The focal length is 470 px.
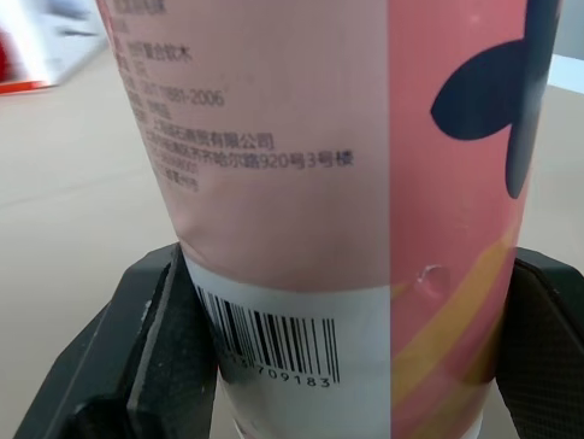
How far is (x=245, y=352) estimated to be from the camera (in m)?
0.07

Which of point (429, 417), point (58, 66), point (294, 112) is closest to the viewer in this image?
point (294, 112)

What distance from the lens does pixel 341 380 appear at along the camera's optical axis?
6.6cm

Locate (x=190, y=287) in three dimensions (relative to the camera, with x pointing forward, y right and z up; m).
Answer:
(0.075, -0.016, -0.011)

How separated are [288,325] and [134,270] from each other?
26 mm

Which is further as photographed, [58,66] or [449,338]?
[58,66]

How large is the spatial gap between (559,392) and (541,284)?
1.5 centimetres

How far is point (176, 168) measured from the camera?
0.06m

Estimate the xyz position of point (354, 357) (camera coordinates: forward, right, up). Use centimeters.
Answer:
(6.3, 0.8, -1.8)

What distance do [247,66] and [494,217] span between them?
3.6cm

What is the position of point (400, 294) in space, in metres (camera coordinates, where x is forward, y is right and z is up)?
(0.059, 0.014, -0.009)

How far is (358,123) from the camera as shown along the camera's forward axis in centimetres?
5.1

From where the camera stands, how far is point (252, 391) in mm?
75

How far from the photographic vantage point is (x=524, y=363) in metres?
0.07

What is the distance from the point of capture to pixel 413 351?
6.4 centimetres

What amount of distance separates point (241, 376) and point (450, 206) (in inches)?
1.65

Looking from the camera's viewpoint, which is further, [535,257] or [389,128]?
[535,257]

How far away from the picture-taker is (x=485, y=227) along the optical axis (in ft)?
0.20

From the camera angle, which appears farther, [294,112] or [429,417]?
[429,417]

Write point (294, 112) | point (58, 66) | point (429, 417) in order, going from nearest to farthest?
1. point (294, 112)
2. point (429, 417)
3. point (58, 66)

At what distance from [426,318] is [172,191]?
1.48 inches

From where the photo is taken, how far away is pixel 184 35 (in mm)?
51
